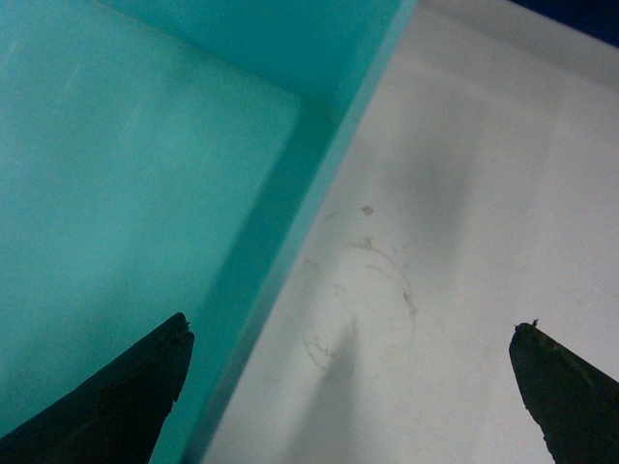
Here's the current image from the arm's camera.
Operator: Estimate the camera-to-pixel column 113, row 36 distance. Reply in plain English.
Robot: Seen from the camera, pixel column 113, row 36 lies at a depth of 20.2 centimeters.
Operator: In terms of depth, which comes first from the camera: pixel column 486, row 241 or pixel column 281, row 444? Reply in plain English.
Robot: Between pixel column 486, row 241 and pixel column 281, row 444, the one that comes first in depth is pixel column 281, row 444.
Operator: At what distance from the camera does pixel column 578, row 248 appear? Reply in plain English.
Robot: The depth of pixel column 578, row 248 is 22.2 centimeters.
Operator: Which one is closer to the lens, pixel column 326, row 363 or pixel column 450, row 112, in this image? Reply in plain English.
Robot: Of pixel column 326, row 363 and pixel column 450, row 112, the one in front from the camera's view is pixel column 326, row 363.
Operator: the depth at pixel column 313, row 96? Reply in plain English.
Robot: The range from the camera to pixel column 313, row 96 is 20.5 centimeters.
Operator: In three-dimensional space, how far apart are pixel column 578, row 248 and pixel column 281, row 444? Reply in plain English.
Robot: Between pixel column 578, row 248 and pixel column 281, row 444, the distance is 19.4 centimeters.
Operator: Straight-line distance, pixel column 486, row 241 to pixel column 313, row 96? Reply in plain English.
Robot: The Euclidean distance from pixel column 486, row 241 to pixel column 313, row 96 measures 12.2 centimeters.
